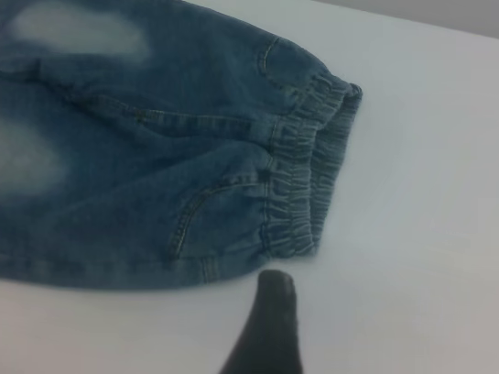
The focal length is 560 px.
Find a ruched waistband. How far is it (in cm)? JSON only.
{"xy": [295, 177], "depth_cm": 51.0}
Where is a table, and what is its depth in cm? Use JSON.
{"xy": [438, 208], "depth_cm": 52.4}
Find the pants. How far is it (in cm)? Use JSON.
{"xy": [126, 155], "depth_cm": 53.9}
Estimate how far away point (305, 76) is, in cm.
61.4
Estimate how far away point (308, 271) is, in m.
0.477
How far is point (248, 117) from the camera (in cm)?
56.4
